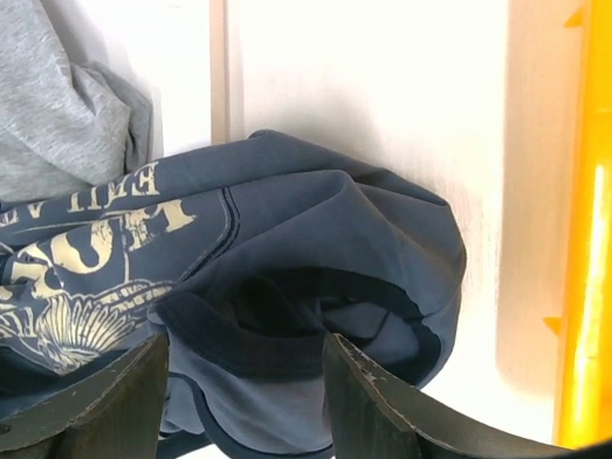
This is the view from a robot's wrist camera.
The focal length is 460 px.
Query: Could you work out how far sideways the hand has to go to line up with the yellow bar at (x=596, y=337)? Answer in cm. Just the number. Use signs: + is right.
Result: 12
